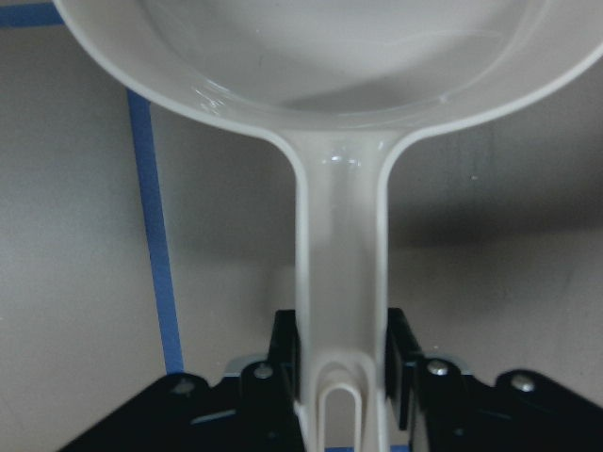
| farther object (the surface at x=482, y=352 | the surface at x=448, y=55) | The surface at x=482, y=352. |
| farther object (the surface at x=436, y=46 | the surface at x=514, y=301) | The surface at x=514, y=301. |
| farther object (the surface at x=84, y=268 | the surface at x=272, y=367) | The surface at x=84, y=268. |
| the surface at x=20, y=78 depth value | 205 millimeters. |
